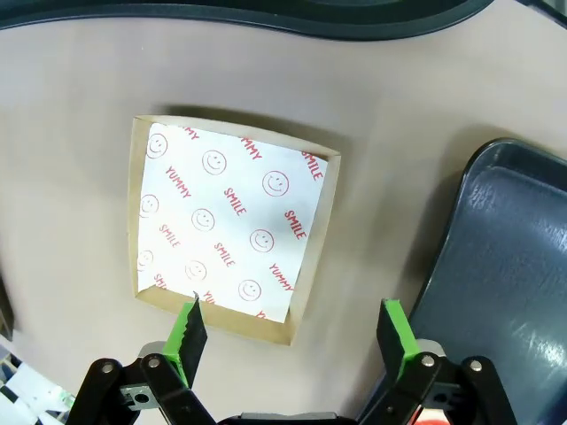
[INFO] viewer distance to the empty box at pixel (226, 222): 21.9 cm
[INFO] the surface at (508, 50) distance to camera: 15.1 cm
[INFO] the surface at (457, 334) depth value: 22.3 cm
